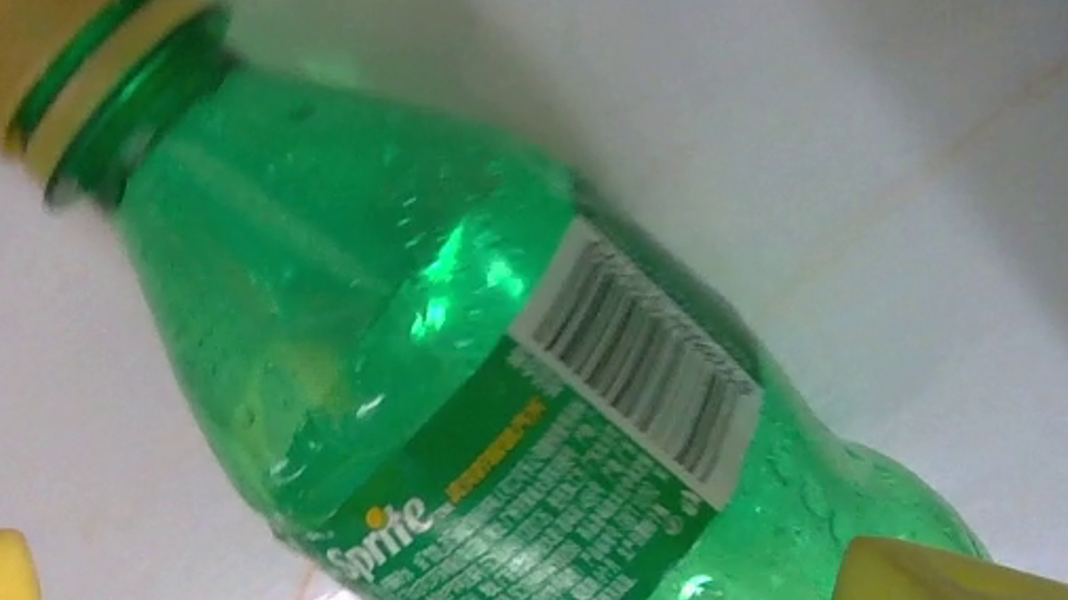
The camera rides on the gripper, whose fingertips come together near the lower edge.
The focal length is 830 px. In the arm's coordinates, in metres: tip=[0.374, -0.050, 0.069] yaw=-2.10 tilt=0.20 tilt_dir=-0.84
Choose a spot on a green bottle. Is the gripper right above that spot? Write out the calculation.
Green bottle: at (619, 505)
Spot straight below the gripper: (416, 390)
Offset right in the picture ≈ 0.020 m
Offset up in the picture ≈ 0.008 m, ignoring height (the point only appears below the landing spot because of the viewpoint)
Picture right, in the arm's axes = (cos(yaw), sin(yaw)) = (cos(-2.10), sin(-2.10)) = (-0.505, -0.863)
Picture up, in the arm's axes = (-sin(yaw), cos(yaw)) = (0.863, -0.505)
Move = offset right × picture right + offset up × picture up = 0.020 × (-0.505, -0.863) + 0.008 × (0.863, -0.505) = (-0.003, -0.021) m
New position = tip + move = (0.374, -0.050) + (-0.003, -0.021) = (0.371, -0.071) m
Length of the move = √((-0.003)² + (-0.021)²) = 0.021 m
Lined up (within 0.02 m)? 0.021 ≥ 0.02, so no
